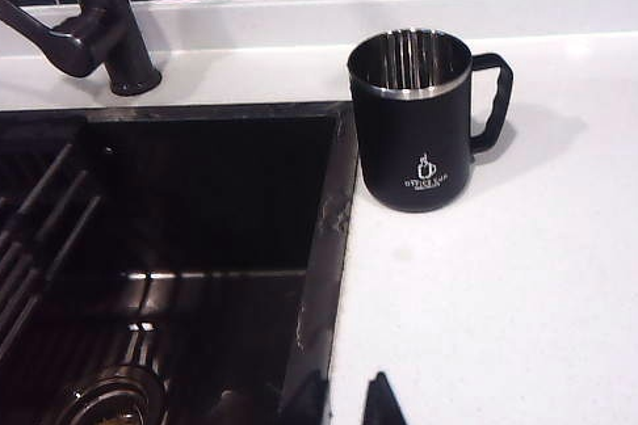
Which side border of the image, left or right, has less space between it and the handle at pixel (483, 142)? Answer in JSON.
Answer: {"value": "right"}
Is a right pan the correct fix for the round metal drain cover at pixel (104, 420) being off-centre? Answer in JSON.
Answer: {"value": "no"}
